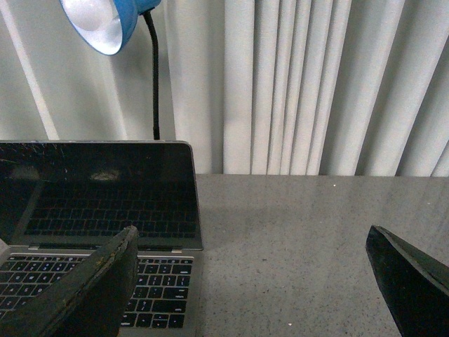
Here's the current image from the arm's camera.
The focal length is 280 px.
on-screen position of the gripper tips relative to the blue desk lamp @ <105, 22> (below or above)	below
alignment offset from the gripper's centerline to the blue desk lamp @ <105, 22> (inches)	left by 6.5; up by 2.3
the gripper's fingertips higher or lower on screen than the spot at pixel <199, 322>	higher
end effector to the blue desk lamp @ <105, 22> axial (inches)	13.1
